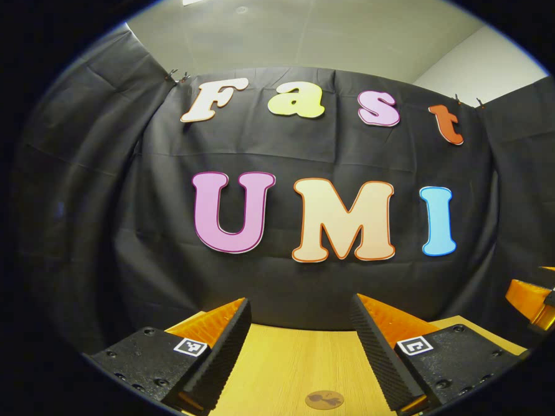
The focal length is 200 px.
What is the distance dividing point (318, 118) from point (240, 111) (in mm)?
321

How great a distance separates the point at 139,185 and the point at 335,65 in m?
1.844

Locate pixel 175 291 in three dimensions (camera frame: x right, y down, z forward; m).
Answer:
(-0.386, 0.339, 0.606)

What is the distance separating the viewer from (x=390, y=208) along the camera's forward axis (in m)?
0.566

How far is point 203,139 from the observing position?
0.702 metres

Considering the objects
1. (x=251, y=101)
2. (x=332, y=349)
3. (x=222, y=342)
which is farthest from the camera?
(x=251, y=101)

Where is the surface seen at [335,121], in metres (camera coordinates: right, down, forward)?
(0.214, -0.383, 0.679)

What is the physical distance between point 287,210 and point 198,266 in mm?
368

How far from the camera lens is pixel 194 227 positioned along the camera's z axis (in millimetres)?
627

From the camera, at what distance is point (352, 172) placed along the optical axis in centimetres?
61.3

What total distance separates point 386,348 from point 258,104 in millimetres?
879

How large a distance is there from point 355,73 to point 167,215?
1122 millimetres

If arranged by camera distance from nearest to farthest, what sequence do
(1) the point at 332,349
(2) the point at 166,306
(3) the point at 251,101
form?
(1) the point at 332,349 < (2) the point at 166,306 < (3) the point at 251,101

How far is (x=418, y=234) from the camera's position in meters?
0.531

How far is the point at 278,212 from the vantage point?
0.616m

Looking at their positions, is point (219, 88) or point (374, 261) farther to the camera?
point (219, 88)

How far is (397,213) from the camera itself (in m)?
0.559

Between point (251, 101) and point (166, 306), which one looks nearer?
point (166, 306)

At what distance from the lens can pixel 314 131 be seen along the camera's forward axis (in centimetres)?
67.4

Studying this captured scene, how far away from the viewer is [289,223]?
606mm

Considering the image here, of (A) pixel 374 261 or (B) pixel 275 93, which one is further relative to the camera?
(B) pixel 275 93

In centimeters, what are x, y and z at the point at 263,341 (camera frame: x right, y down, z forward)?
(-5.9, 46.9, 49.0)

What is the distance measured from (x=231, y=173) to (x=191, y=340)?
634 millimetres
